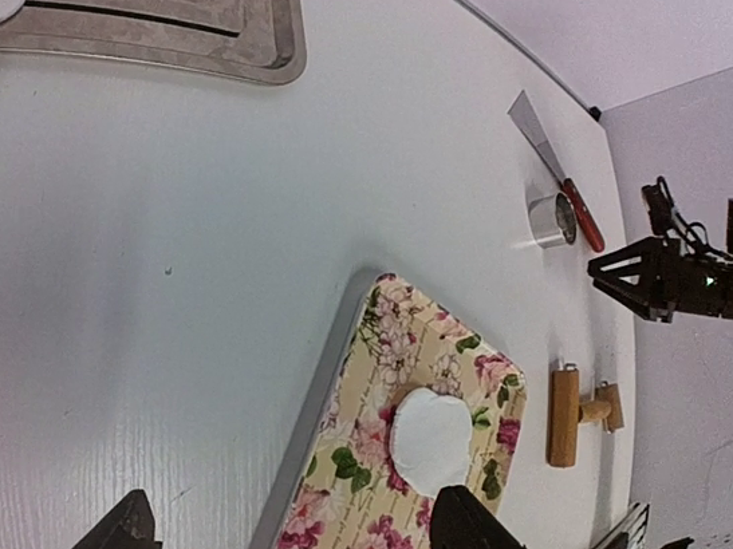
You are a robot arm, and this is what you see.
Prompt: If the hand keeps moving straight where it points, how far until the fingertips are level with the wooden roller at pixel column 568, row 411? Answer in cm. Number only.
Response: 25.2

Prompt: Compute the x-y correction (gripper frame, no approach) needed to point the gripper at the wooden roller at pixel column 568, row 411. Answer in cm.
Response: 28.3 to the right, 21.3 down

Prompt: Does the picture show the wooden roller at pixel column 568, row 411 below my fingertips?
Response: no

